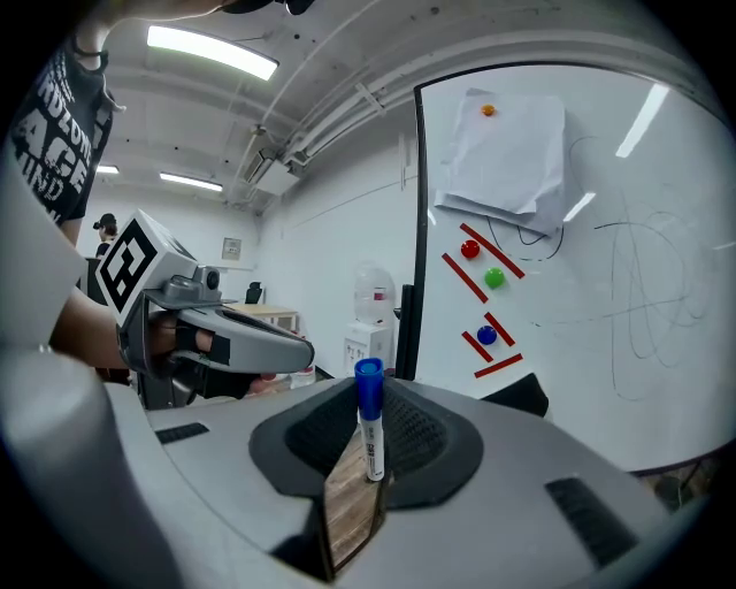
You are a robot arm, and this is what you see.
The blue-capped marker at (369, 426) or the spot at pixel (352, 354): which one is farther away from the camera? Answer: the spot at pixel (352, 354)
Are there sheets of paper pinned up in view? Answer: Yes, some white sheets are pinned up near the top of the board.
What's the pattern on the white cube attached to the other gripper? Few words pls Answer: black and white fiducial-style marker
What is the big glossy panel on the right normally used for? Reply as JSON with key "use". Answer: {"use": "writing and drawing with dry-erase markers"}
